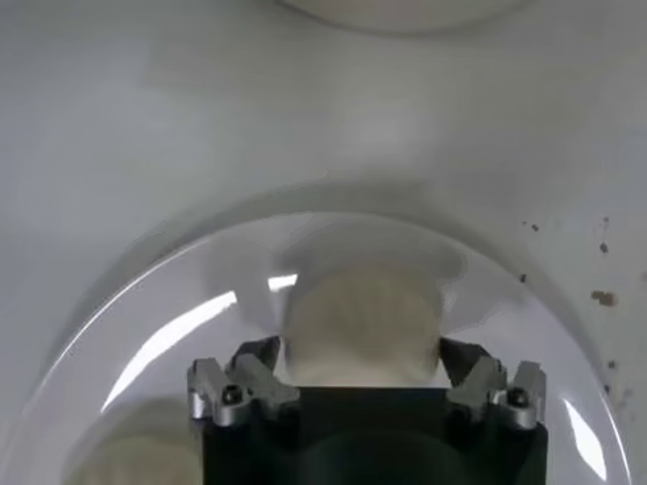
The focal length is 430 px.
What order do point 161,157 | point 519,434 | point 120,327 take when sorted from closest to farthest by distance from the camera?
1. point 519,434
2. point 120,327
3. point 161,157

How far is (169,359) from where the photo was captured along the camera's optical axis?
227 millimetres

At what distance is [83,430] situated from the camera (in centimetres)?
22.1

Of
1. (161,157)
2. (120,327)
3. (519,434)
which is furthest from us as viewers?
(161,157)

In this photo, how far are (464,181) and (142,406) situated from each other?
218 mm

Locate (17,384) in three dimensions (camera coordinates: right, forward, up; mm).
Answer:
(-164, 235, -76)

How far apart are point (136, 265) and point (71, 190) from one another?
57mm

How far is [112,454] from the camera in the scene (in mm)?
220

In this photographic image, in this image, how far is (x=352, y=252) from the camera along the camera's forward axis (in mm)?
228

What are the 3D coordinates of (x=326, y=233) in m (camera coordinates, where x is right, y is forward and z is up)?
(0.002, 0.225, 0.004)

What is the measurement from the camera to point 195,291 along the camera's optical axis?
0.740 ft

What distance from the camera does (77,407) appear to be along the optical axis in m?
0.219

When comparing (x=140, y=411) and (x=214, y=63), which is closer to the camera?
(x=140, y=411)

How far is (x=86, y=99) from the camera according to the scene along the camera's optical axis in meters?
0.253

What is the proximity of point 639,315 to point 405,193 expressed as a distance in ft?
0.522

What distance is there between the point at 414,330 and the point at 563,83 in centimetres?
18.1

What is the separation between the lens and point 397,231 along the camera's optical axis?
0.225 meters

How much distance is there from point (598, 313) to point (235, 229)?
0.708 feet

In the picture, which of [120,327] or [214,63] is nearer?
[120,327]

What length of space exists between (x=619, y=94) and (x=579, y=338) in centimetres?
15.5

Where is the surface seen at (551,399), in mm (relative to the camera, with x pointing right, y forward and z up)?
(126, 231, -87)

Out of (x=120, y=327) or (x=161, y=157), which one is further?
(x=161, y=157)

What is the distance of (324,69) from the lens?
26.0 cm
